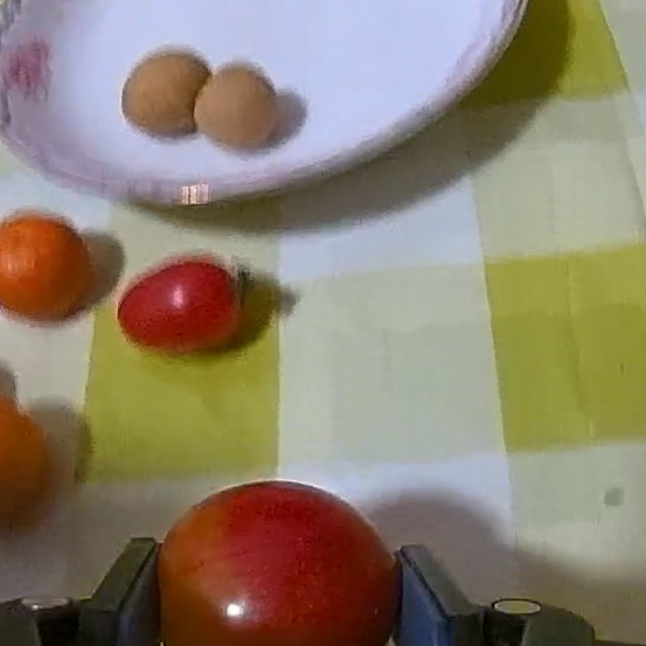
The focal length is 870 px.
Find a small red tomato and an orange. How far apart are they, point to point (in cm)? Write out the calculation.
Small red tomato: at (185, 306), depth ≈ 22.3 cm
Orange: at (35, 264), depth ≈ 23.9 cm
Gap in the image plane ≈ 4.6 cm
Depth gap = 23.9 - 22.3 = 1.6 cm
Total distance = sqrt(gap in the image plane^2 + depth gap^2) = sqrt(4.6^2 + 1.6^2) = 4.9 cm
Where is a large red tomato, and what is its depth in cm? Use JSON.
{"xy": [276, 581], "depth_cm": 12.2}
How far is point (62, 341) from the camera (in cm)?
25.1
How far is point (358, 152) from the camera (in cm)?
21.5
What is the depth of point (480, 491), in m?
0.202
